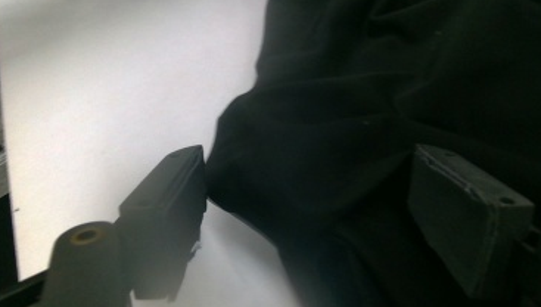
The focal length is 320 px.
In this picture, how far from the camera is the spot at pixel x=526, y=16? 0.144 m.
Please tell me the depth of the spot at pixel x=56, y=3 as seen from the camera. 0.278 m.
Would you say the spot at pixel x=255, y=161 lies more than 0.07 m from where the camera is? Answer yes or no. Yes.
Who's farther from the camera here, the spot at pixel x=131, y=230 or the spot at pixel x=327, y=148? The spot at pixel x=327, y=148.
